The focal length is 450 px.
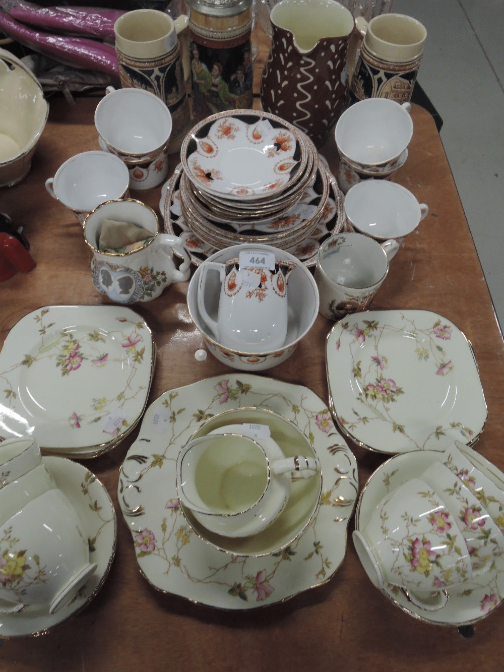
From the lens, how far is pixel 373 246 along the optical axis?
691 millimetres

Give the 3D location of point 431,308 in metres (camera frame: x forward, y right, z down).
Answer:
(0.73, 0.29, -0.04)

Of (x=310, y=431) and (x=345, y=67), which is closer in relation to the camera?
(x=310, y=431)

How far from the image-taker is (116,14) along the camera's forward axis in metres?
0.92

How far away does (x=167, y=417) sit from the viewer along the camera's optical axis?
583mm

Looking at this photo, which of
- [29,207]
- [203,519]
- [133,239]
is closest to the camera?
[203,519]

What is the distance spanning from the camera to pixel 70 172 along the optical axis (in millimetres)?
764

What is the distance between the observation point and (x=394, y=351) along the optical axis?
68 cm

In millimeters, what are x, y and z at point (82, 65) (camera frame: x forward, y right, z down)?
(895, -340, -543)

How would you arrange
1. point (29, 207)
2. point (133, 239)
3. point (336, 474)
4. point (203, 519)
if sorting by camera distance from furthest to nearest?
point (29, 207) > point (133, 239) > point (336, 474) > point (203, 519)

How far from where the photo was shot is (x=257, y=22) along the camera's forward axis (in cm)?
107

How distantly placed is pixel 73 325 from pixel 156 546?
0.35m

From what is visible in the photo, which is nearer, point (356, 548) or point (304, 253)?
point (356, 548)

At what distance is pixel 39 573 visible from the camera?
1.45 feet

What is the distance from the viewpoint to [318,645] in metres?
0.51

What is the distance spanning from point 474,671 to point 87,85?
1.14 metres

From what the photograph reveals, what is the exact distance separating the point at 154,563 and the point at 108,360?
286 mm

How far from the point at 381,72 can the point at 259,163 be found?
28cm

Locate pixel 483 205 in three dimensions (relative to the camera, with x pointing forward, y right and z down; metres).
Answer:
(1.56, 0.81, -0.46)

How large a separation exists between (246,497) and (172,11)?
1006mm

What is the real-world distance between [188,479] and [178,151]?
656 mm

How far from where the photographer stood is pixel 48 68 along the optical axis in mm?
922
